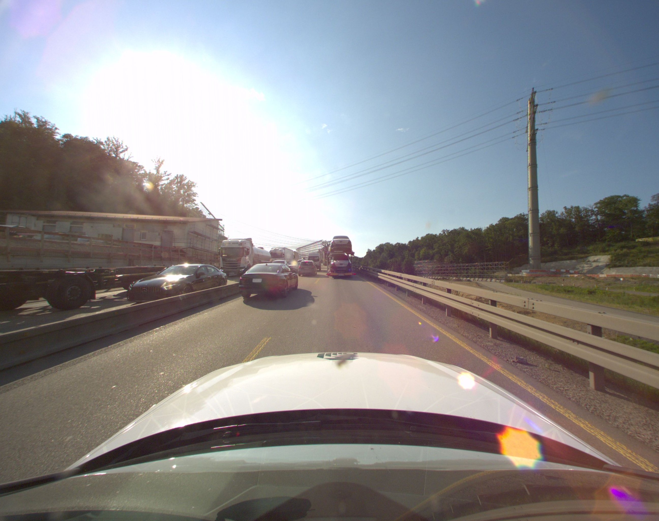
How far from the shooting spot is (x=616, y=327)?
98.6 ft

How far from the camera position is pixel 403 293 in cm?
1161

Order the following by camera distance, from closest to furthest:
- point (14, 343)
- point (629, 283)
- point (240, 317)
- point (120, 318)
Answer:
1. point (14, 343)
2. point (120, 318)
3. point (240, 317)
4. point (629, 283)

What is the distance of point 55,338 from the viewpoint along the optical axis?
4192 mm

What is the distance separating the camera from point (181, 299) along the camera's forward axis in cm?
759

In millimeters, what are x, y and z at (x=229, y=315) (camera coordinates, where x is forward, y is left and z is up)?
(7031, 2971, -1578)

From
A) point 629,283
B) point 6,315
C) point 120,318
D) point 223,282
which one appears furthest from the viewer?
point 629,283

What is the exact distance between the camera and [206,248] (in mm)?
38931

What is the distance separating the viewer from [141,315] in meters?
6.09

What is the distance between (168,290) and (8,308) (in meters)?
4.64

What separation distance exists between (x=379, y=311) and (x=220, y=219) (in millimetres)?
42468

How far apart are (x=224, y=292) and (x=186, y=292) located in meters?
1.53

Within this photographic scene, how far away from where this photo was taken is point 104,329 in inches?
199

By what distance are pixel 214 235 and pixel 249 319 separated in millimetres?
40113

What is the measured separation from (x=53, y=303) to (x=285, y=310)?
361 inches

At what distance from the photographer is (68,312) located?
7.53 m

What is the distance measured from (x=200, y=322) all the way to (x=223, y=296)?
4.29 metres

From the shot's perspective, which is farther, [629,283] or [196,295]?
[629,283]

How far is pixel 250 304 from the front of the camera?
8.69 meters

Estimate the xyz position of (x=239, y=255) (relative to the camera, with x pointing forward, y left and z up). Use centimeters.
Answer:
(2346, 898, 34)

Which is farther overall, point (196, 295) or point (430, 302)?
point (430, 302)

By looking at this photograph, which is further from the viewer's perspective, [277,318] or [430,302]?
[430,302]

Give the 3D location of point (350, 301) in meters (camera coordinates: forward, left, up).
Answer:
(9.18, -0.61, -1.57)
